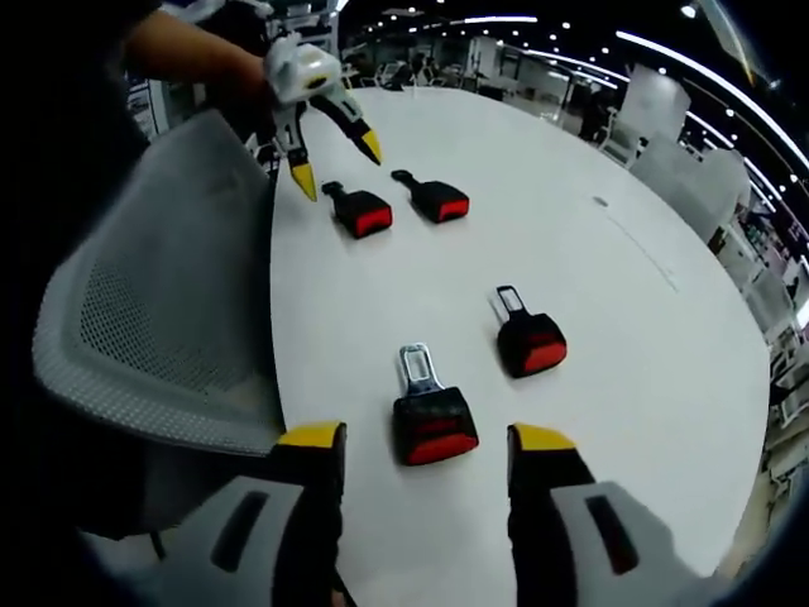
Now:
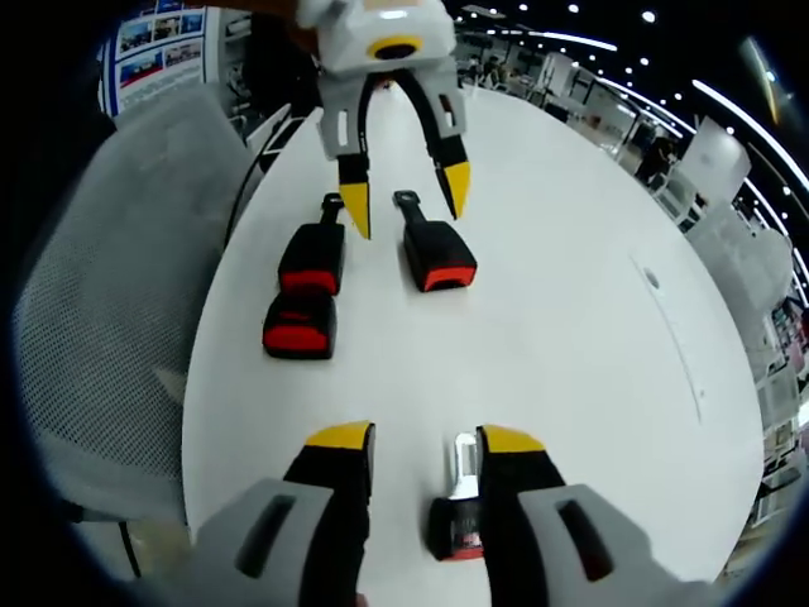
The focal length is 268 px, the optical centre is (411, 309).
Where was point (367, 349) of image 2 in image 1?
[414, 259]
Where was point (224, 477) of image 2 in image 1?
[326, 378]
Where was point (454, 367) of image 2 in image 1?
[475, 259]
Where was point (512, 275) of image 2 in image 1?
[492, 207]
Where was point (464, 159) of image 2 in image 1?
moved
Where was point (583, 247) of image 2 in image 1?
[537, 186]
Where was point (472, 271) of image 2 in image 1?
[466, 202]
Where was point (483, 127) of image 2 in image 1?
[428, 118]
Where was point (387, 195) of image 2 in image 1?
[386, 173]
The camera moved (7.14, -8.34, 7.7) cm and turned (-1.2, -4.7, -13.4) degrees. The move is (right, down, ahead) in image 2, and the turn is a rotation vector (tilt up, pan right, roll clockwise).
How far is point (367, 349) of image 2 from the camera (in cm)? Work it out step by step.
In image 1: (414, 259)
Lens distortion: small
With the camera's turn undone = (414, 259) rotated by (1.2, 4.7, 13.4) degrees = (448, 258)
Parallax in y = 258 - 349 = -91 px
Pixels from centre = 258 - 309 = -51 px
Depth = (focal length * move down - pixels from centre * move ahead) / parallax = (268 * (-8.34) - (-51) * 7.7) / (-91) = (-2235.12 - (-392.7)) / (-91) = -1842.42 / (-91) = 20.2 cm
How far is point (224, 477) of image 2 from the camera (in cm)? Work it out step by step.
In image 1: (326, 378)
Lens distortion: too large to triangulate
Depth by eye ≈ 12.4 cm
